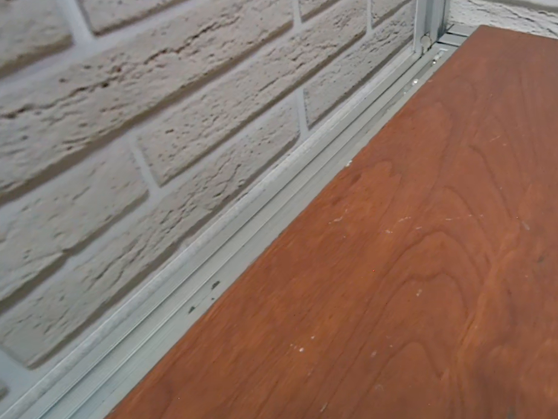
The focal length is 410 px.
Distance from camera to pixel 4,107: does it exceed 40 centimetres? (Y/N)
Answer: N
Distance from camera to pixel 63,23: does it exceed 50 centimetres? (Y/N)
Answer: N
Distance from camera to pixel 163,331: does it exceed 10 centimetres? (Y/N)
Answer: Y
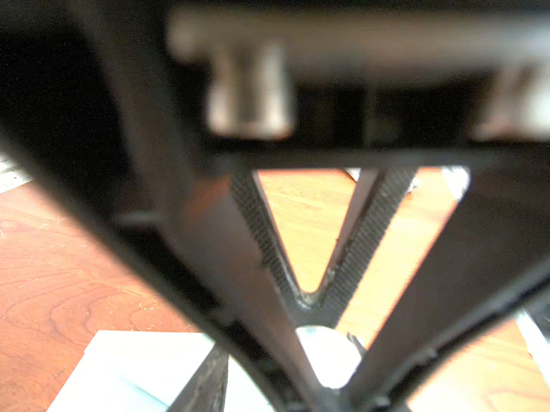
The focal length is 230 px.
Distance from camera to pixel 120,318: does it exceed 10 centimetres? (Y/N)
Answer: Y
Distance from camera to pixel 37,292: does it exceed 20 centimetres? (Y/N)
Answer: Y
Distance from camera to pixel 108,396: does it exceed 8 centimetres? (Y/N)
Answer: Y
